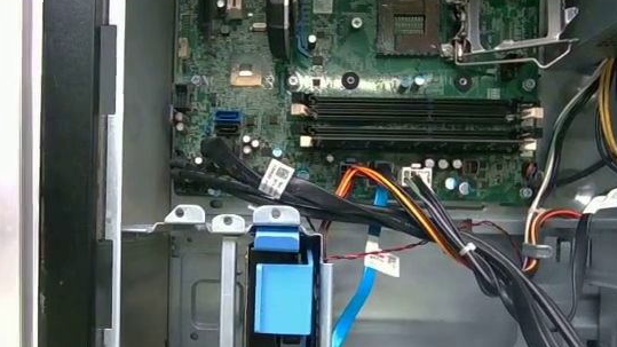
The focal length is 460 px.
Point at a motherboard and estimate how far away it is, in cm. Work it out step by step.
Position in the image: (316, 61)
Edges: (175, 73), (538, 76)
Size in the image = √((538 − 175)² + (76 − 73)²) = 363 px
Real size ≈ 24.2 cm
Depth = focal length × real size ÷ size in the image = 460 × 24.2 ÷ 363 = 30.7 cm
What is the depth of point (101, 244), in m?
0.159
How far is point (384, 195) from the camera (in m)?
0.269
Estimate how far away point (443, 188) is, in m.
0.304
